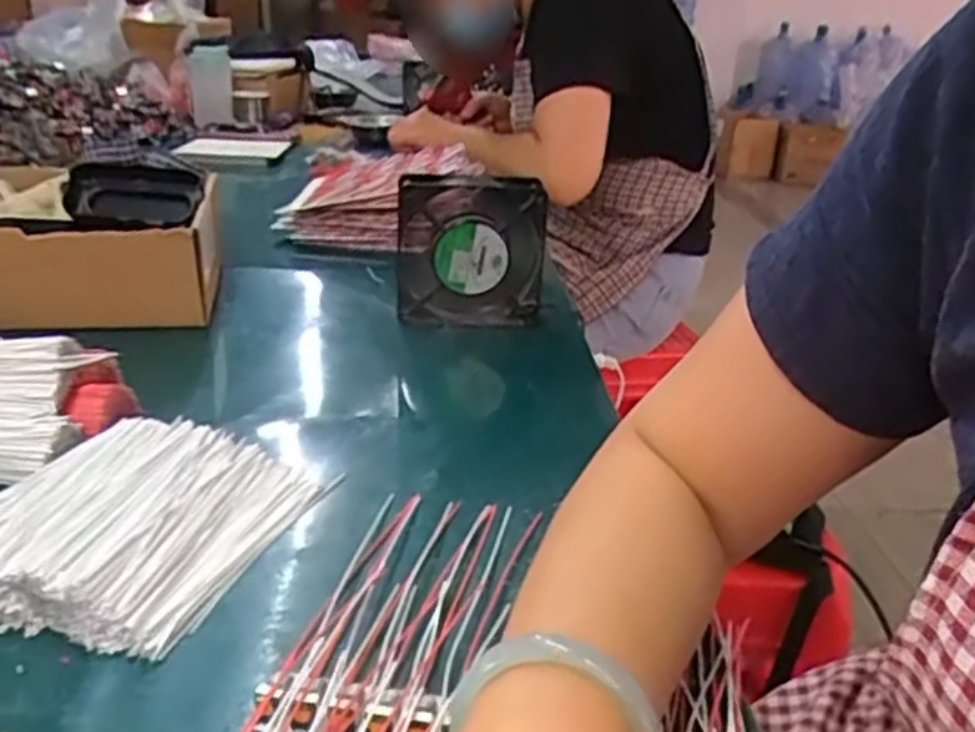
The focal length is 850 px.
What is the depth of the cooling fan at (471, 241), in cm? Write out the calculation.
Endpoints: (471, 175), (471, 327)
True size ≈ 12.4 cm
Apparent size = 327 - 175 = 152 px
Distance = focal length · true size / apparent size = 850 · 12.4 / 152 = 69.3 cm
